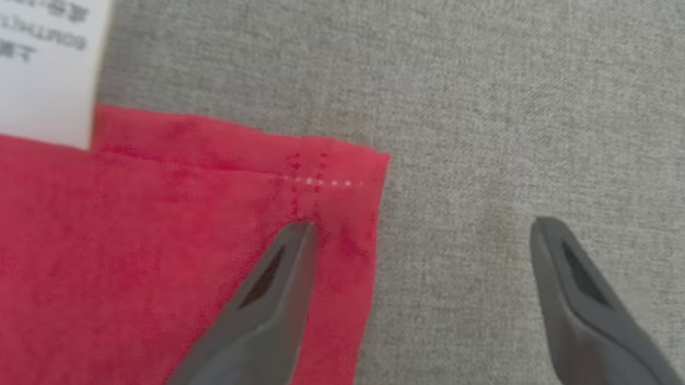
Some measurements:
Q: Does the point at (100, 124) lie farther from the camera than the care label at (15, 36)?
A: yes
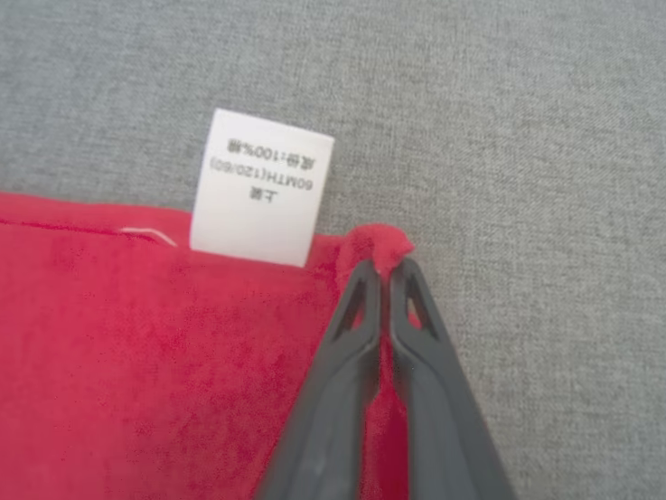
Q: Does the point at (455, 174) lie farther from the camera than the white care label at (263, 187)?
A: yes
